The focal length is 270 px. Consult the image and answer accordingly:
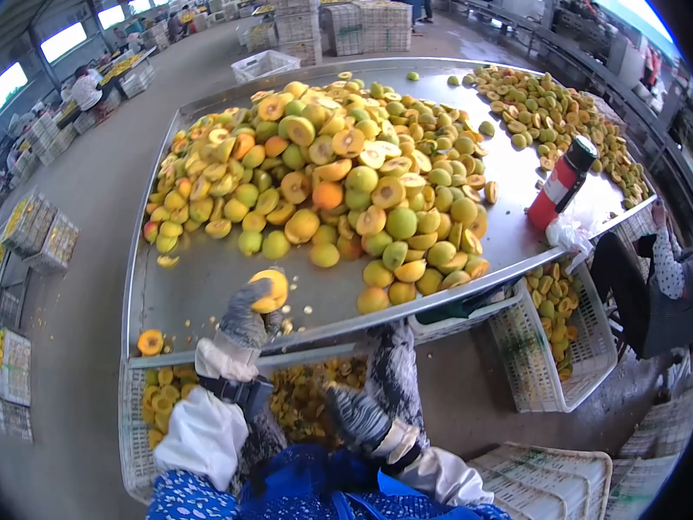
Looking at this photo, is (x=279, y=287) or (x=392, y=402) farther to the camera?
(x=392, y=402)

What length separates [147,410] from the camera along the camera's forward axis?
542 millimetres

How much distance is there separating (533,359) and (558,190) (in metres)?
0.515

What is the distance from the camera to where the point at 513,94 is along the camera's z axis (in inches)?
32.87

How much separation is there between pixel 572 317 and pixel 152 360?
1346mm

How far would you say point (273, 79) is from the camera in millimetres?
948

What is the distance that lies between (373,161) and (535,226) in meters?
0.479

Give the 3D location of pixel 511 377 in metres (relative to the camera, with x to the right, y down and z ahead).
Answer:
(0.592, 0.412, 0.746)

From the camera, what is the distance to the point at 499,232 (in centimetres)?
58.2

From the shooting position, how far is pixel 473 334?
844mm

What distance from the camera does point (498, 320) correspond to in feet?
2.735

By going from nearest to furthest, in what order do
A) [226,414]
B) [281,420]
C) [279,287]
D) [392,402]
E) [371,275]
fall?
[226,414] < [279,287] < [392,402] < [371,275] < [281,420]

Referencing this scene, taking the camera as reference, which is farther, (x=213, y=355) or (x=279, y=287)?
(x=279, y=287)

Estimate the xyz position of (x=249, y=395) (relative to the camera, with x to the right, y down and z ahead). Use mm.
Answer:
(-133, 192, 321)

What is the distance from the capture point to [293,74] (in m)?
0.965

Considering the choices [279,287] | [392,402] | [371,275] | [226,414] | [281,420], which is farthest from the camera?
[281,420]

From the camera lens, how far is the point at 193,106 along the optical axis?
944mm

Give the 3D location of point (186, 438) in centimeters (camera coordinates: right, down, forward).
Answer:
(-18.5, 21.6, 22.1)

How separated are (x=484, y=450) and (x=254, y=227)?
101.0 cm

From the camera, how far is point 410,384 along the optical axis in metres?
0.443

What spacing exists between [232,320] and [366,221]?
29.5 cm

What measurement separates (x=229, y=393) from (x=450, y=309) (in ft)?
1.730

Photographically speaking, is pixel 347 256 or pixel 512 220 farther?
pixel 512 220
